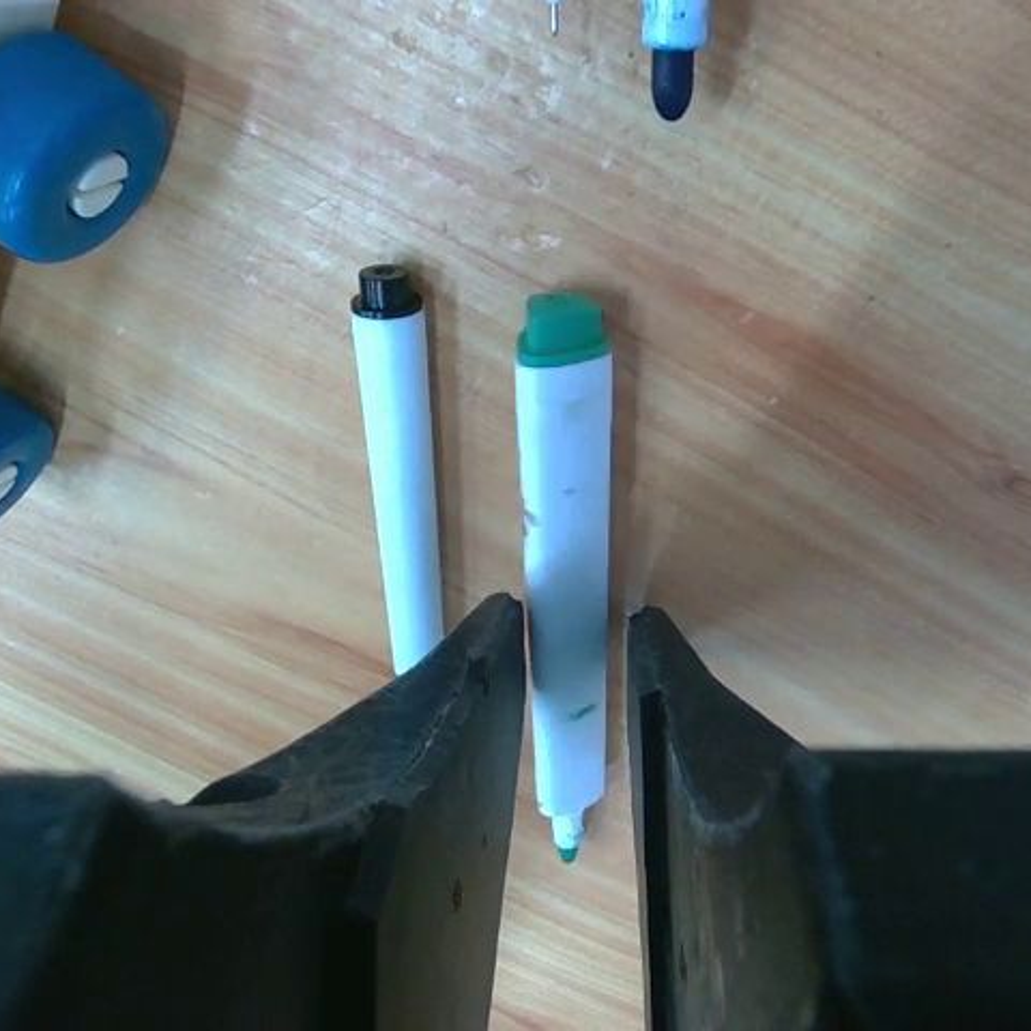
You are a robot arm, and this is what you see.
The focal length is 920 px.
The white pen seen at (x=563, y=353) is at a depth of 11.9 cm.
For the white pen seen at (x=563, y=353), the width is 1.3 cm.
